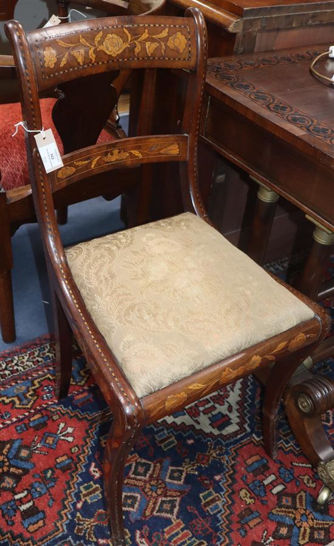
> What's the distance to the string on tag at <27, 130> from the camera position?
1645 mm
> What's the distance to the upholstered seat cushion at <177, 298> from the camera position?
1751 mm
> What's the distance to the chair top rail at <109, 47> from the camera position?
1727 mm
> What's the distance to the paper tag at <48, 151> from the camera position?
1679 mm
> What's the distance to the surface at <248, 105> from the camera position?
1840 mm
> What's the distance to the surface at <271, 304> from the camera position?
1777 mm
